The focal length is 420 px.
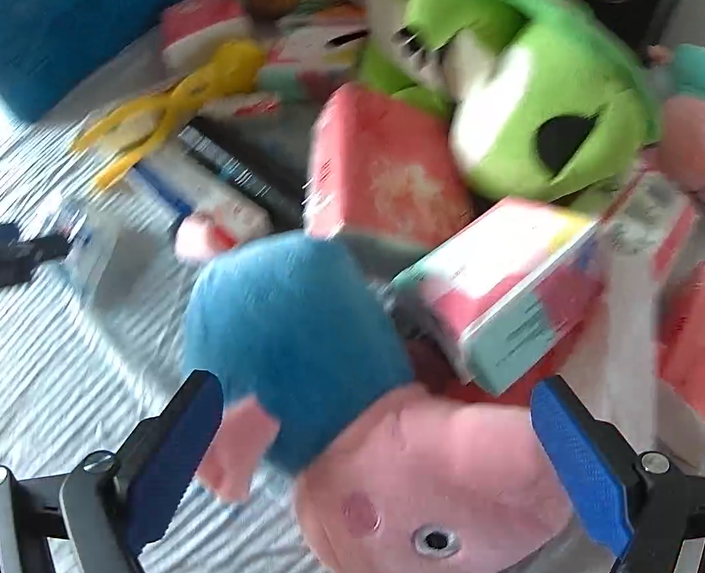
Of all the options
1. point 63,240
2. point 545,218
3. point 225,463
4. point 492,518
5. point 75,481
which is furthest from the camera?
point 63,240

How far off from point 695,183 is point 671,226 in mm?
97

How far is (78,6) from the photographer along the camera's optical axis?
0.287m

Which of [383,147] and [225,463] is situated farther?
[383,147]

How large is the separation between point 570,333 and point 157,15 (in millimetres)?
537

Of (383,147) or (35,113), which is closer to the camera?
(383,147)

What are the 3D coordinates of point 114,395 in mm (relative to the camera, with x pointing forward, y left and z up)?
(247, 166, -77)

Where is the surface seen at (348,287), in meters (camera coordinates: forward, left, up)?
(0.167, 0.002, 0.000)

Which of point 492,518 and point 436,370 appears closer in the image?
point 492,518

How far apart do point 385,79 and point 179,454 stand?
0.922 ft

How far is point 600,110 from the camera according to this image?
0.530 ft

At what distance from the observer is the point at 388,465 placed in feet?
0.455

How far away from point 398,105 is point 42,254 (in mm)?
256

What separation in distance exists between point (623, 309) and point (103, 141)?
0.409 metres

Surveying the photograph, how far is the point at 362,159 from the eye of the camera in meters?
0.231

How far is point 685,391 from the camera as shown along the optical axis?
0.175 m

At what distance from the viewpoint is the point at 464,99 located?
0.697 feet

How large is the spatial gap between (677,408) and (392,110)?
25.8cm

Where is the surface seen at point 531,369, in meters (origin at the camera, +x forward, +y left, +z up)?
(0.177, -0.082, -0.039)

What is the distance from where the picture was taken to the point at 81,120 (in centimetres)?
37.6

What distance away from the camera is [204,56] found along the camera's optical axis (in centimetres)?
34.9

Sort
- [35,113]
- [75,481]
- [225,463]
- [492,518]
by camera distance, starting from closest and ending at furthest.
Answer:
1. [75,481]
2. [492,518]
3. [225,463]
4. [35,113]

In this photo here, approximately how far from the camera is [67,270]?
0.913 feet
